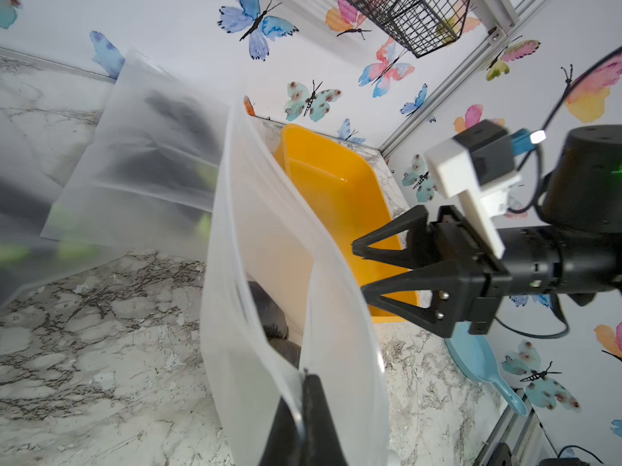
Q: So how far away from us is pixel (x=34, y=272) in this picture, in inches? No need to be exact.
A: About 9 in from the camera.
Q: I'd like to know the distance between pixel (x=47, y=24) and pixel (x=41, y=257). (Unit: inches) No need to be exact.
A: Just about 13 in.
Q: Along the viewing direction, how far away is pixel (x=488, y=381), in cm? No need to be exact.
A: Pixel (x=488, y=381) sits about 57 cm away.
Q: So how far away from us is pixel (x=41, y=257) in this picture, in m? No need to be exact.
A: Maybe 0.22 m.
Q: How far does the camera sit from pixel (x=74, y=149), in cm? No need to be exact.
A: It's 31 cm away.
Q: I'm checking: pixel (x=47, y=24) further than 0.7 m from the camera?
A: No.
